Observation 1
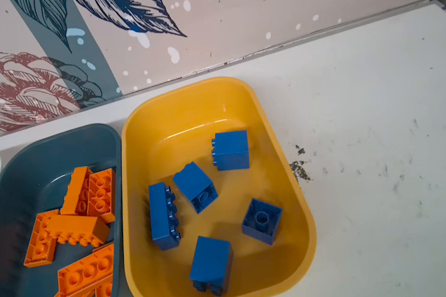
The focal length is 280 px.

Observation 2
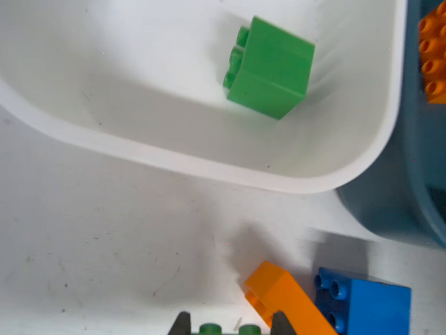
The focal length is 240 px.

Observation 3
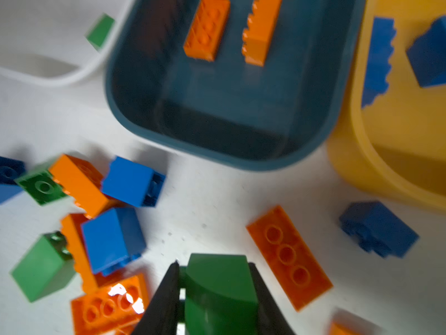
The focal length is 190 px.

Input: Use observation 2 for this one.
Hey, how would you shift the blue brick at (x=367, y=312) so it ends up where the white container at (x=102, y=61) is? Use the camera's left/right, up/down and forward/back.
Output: 14.7 cm to the left, 13.0 cm up, 1.4 cm forward.
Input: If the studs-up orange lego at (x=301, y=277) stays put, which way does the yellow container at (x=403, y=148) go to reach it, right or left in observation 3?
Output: Left.
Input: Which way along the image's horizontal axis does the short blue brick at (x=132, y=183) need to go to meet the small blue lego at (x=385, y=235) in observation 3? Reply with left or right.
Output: Right.
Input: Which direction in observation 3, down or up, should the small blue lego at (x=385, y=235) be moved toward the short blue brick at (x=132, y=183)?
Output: Up.
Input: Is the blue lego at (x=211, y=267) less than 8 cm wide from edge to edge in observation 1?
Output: Yes.
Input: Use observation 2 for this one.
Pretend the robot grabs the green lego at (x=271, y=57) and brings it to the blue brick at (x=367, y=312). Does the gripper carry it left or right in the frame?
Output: Right.
